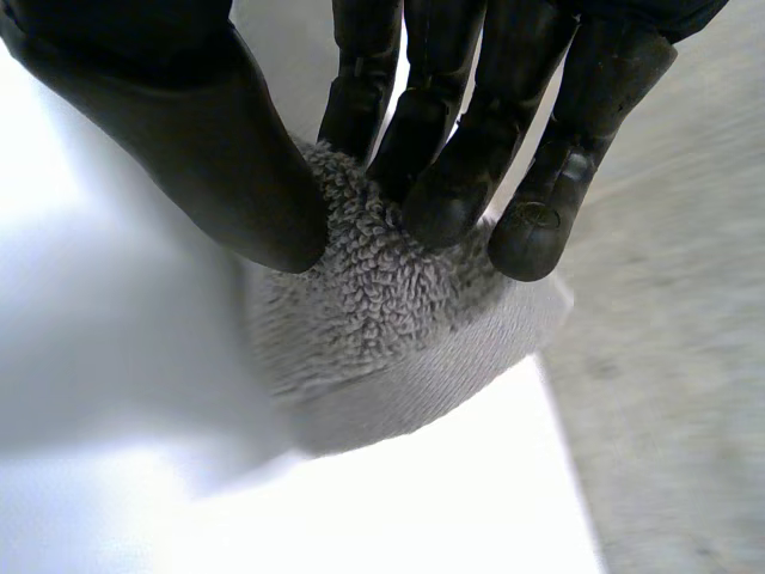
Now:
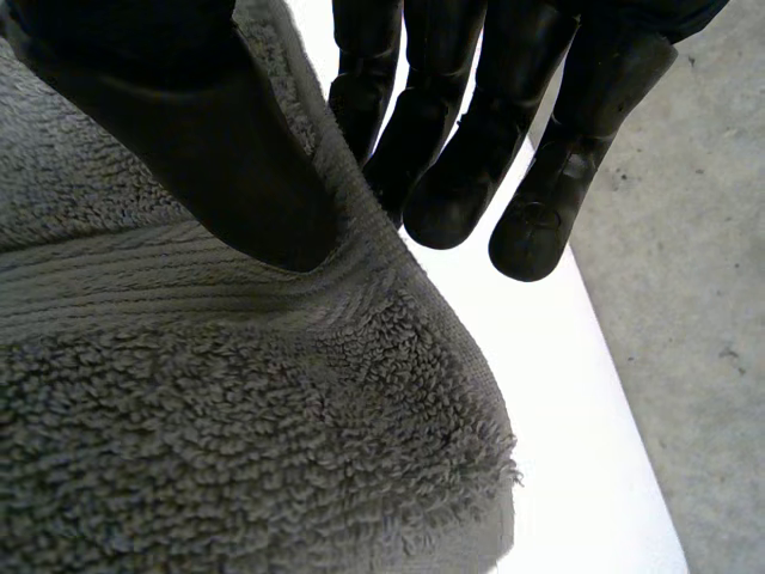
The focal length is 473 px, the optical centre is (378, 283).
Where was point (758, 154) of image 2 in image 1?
[724, 369]
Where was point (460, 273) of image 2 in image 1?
[475, 449]
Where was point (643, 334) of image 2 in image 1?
[626, 519]
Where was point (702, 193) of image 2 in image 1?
[678, 394]
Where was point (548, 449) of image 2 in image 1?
out of view
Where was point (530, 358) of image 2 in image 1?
[530, 539]
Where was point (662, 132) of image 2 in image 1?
[644, 335]
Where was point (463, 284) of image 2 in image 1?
[477, 460]
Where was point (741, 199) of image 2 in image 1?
[712, 405]
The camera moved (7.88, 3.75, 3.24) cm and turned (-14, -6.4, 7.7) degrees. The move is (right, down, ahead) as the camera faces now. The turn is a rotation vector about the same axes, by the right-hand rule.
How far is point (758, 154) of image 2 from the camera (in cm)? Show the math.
Same point in image 1: (724, 369)
Lens distortion: small
With the camera's turn undone = (724, 369) rotated by (14, 6.4, -7.7) degrees = (813, 200)
Shift in x = 813 − 758 = 55 px
Pixels from centre = 813 − 378 = 435 px
Depth = (focal length × move right − pixels from centre × move ahead) / shift = (473 × 7.88 − 435 × 3.24) / 55 = (3727.24 − 1409.4) / 55 = 2317.84 / 55 = 42.1 cm
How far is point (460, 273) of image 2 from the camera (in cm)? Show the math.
Same point in image 1: (475, 449)
Lens distortion: small
With the camera's turn undone = (475, 449) rotated by (14, 6.4, -7.7) degrees = (539, 313)
Shift in x = 539 − 460 = 79 px
Pixels from centre = 539 − 378 = 161 px
Depth = (focal length × move right − pixels from centre × move ahead) / shift = (473 × 7.88 − 161 × 3.24) / 79 = (3727.24 − 521.64) / 79 = 3205.6 / 79 = 40.6 cm
